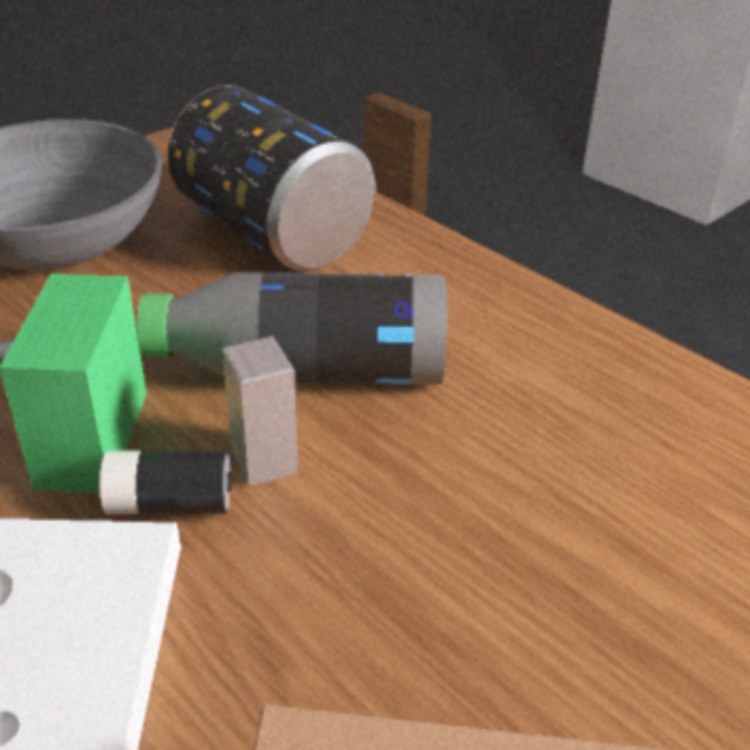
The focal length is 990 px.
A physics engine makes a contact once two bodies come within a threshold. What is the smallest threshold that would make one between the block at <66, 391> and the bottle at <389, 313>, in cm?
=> 0.5
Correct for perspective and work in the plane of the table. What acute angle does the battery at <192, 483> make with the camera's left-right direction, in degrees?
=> 2
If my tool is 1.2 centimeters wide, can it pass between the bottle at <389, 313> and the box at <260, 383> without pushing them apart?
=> Yep
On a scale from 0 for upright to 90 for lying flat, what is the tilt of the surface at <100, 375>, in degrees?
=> 0
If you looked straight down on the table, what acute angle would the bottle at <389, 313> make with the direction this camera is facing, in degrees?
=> 89
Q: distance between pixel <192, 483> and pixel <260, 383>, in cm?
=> 4.9
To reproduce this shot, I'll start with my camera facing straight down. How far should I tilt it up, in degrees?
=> 52
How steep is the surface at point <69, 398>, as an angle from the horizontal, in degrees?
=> 90
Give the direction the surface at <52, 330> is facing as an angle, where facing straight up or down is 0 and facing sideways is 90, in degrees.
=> 0
